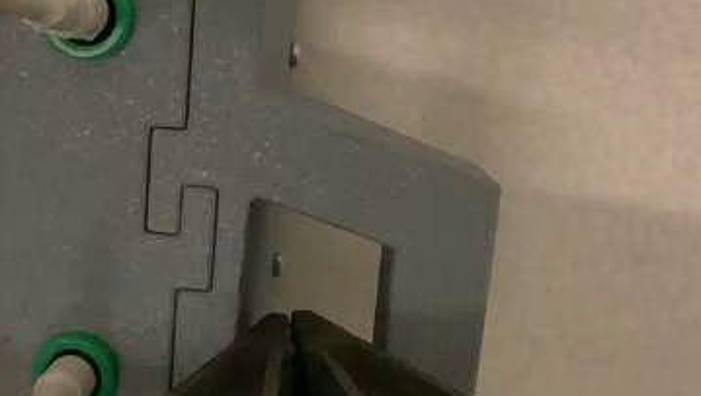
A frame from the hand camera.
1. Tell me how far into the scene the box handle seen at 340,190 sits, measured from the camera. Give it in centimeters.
about 13 centimetres
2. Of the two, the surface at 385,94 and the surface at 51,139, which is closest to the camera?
the surface at 51,139
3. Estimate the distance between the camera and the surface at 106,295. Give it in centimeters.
about 13 centimetres
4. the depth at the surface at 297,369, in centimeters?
about 12 centimetres
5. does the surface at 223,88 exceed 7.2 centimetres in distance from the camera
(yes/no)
yes
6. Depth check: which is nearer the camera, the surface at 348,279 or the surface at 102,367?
the surface at 102,367
